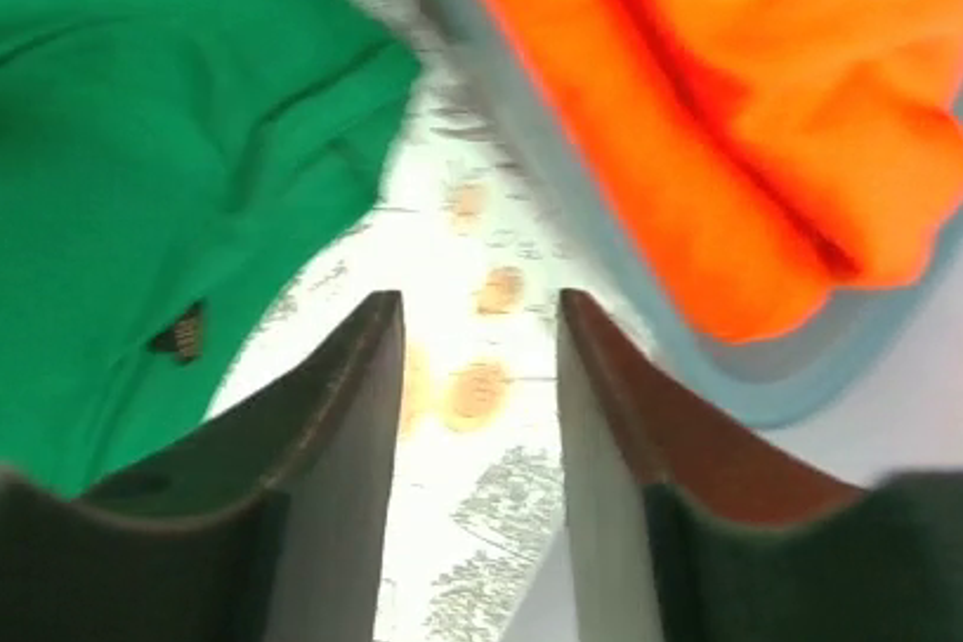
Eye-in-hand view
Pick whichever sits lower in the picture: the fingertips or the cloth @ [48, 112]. In the picture, the fingertips appear lower than the cloth @ [48, 112].
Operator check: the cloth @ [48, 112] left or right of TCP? The answer is left.
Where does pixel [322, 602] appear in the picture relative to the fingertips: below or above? In the picture, pixel [322, 602] is below the fingertips.
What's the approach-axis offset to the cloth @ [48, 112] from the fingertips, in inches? Around 2.9 inches to go.
